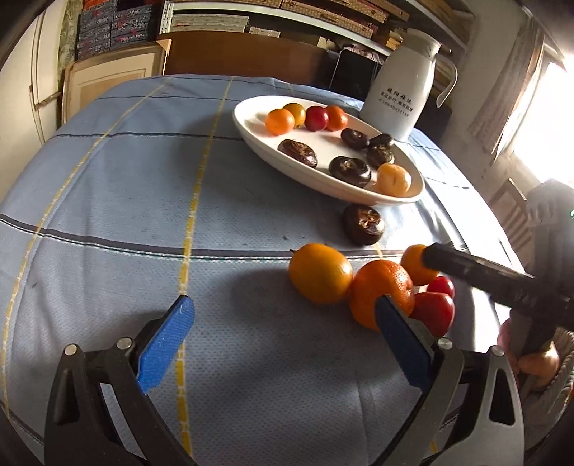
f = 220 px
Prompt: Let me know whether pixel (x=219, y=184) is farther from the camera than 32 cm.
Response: No

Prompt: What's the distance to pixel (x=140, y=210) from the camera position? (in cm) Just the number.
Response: 14.9

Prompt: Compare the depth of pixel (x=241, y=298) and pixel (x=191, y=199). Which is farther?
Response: pixel (x=191, y=199)

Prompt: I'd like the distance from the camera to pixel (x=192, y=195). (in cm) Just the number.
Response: 17.2

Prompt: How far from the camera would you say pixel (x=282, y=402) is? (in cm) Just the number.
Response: 9.4

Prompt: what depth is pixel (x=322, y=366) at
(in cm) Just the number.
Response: 11.3

